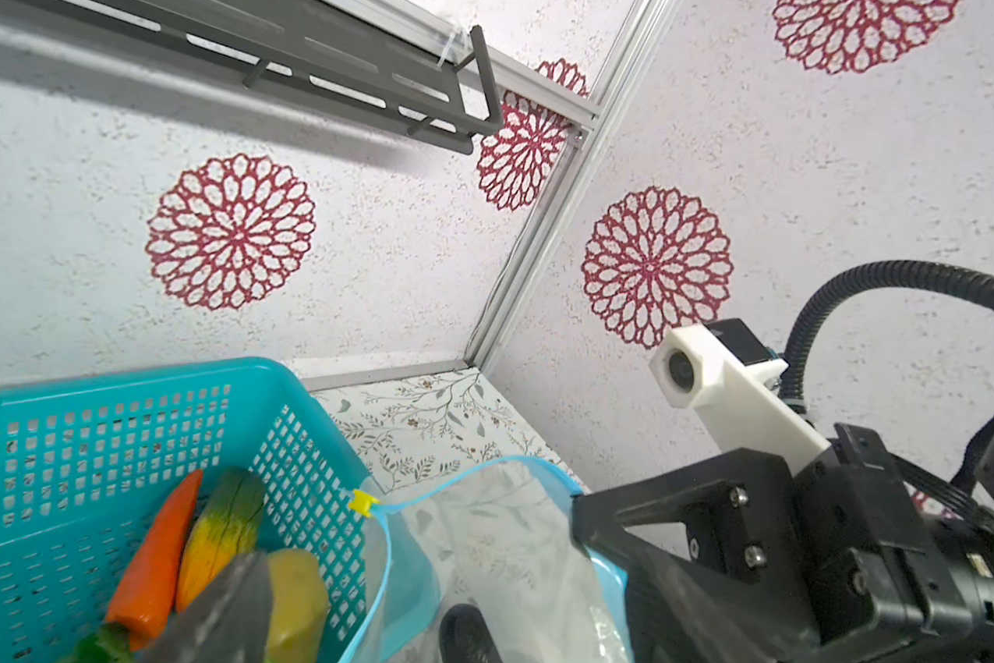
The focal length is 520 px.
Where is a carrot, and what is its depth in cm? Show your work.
Position in the image: (158, 563)
Endpoints: (128, 633), (198, 492)
Apparent span = sqrt((198 - 128)^2 + (633 - 492)^2) = 157 px
True span: about 11.1 cm
Distance = focal length * true span / apparent span = 520 * 11.1 / 157 = 36.8 cm
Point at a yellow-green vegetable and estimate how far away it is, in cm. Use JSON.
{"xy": [221, 528], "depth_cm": 39.6}
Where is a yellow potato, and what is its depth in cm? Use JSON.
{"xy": [302, 602], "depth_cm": 36.9}
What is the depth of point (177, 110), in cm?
44.5
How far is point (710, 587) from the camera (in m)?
0.180
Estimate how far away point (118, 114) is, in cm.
41.9
